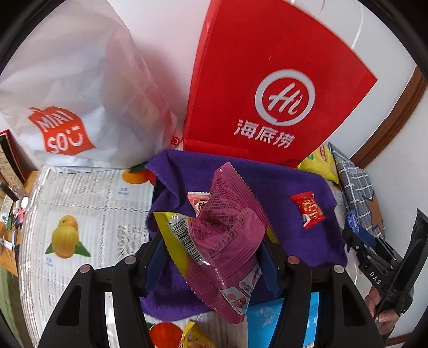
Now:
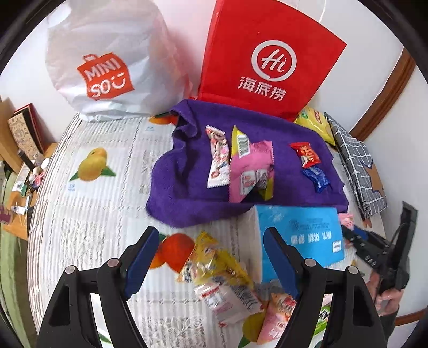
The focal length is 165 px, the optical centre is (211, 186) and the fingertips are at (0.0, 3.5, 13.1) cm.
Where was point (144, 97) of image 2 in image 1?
[110, 154]
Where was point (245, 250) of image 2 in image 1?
[233, 338]
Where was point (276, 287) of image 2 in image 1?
out of view
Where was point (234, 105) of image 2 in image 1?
[228, 155]
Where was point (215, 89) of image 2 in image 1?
[203, 135]
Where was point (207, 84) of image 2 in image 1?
[193, 129]
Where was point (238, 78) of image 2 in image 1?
[234, 122]
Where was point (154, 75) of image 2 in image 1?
[117, 127]
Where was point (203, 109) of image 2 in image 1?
[188, 162]
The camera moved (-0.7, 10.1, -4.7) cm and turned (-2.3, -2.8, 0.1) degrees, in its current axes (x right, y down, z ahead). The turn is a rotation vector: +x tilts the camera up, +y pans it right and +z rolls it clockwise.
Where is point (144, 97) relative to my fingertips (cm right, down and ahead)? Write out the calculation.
Match in image 1: (110, 154)
Lens distortion: too large to triangulate
Depth ≈ 23.3 cm
Right of the camera ≈ -11.4 cm
Down from the camera ≈ -14.9 cm
Offset = (right, down, depth) - fingertips = (-11.4, -14.9, 23.3) - (0.0, 3.5, 13.1) = (-11.4, -18.4, 10.2) cm
Between the fingers? no
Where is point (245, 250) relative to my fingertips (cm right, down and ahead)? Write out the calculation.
Match in image 1: (233, 338)
Lens distortion: too large to triangulate
Depth ≈ 18.7 cm
Right of the camera ≈ 4.2 cm
Down from the camera ≈ 7.9 cm
Offset = (right, down, depth) - fingertips = (4.2, 7.9, 18.7) - (0.0, 3.5, 13.1) = (4.2, 4.4, 5.6) cm
Between the fingers? no
